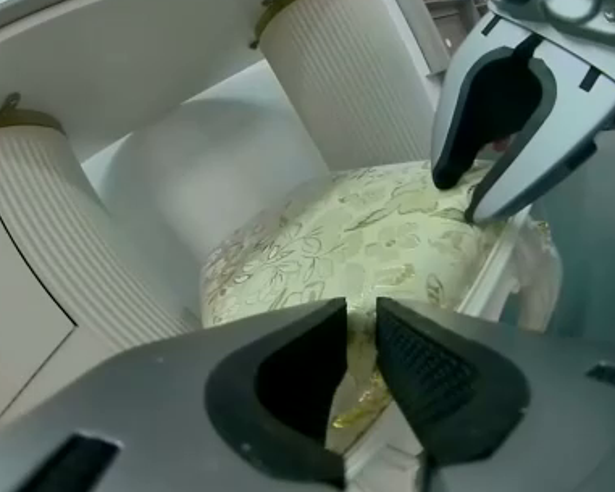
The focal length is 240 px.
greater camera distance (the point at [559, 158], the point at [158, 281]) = the point at [158, 281]
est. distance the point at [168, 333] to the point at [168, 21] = 42.0 centimeters
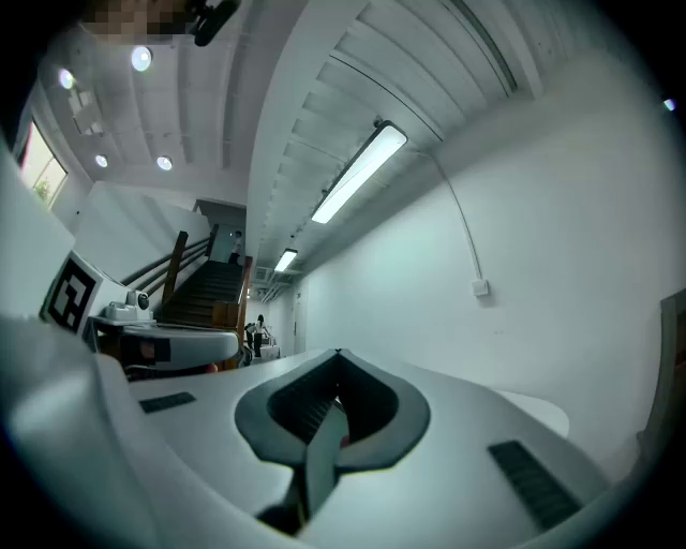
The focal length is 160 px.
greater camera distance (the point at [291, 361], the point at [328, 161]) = the point at [328, 161]
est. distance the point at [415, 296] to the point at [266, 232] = 240.0 centimeters
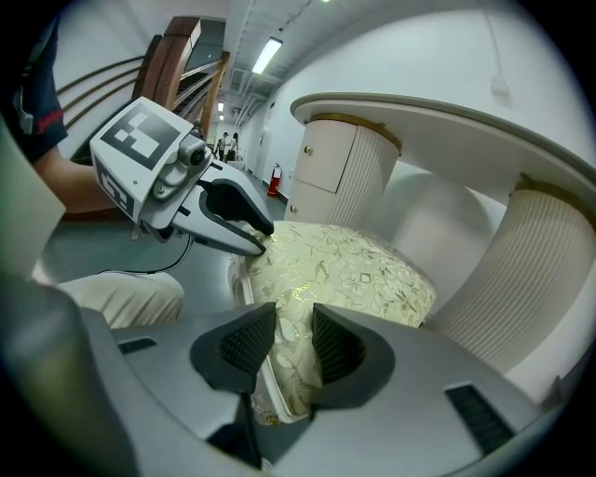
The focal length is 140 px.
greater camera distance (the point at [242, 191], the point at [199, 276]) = the point at [199, 276]
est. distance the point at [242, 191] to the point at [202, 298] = 80.4 centimeters
